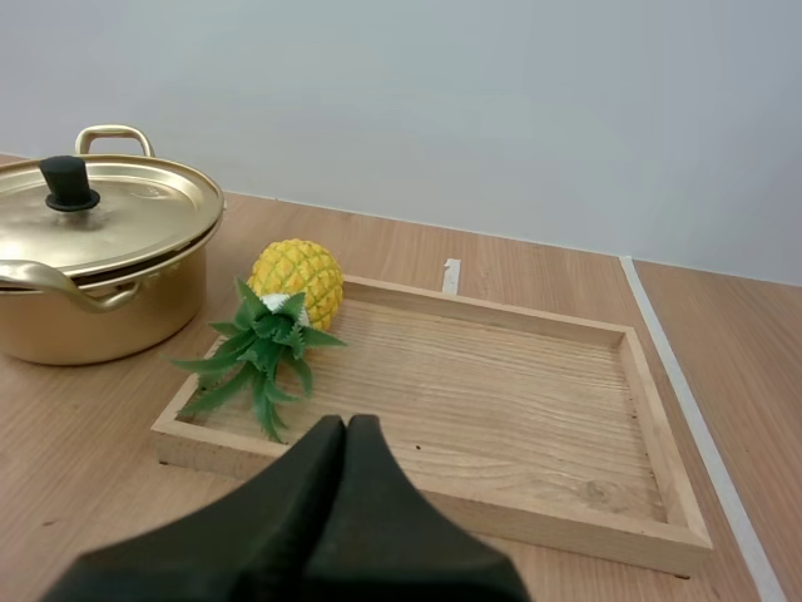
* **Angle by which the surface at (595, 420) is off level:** 0°
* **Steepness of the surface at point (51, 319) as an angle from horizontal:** 75°
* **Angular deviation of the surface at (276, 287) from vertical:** 68°
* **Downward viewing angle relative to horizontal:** 36°
